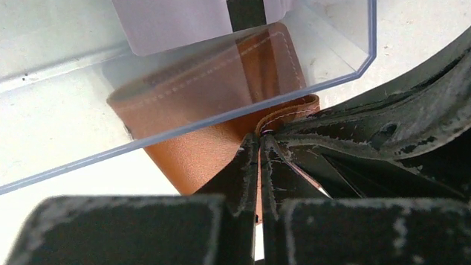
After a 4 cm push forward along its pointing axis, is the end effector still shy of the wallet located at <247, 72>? Nope.
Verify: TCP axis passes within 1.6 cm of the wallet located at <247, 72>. Nope.
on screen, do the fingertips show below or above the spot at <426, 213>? Above.
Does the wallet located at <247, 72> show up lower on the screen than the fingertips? Nope.
